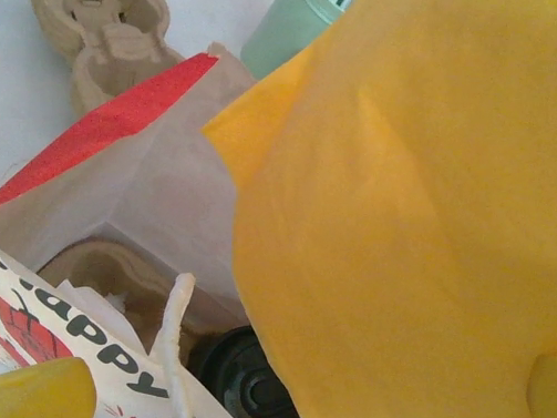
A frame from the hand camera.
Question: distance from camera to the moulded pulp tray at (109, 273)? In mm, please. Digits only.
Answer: 352

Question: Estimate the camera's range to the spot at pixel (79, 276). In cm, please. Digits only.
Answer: 34.0

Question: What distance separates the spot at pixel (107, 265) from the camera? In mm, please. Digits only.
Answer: 348

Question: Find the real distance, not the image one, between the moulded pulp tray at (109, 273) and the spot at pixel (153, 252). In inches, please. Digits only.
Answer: 1.6

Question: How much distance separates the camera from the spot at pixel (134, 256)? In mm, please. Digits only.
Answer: 353

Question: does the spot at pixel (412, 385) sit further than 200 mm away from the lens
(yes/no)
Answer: No

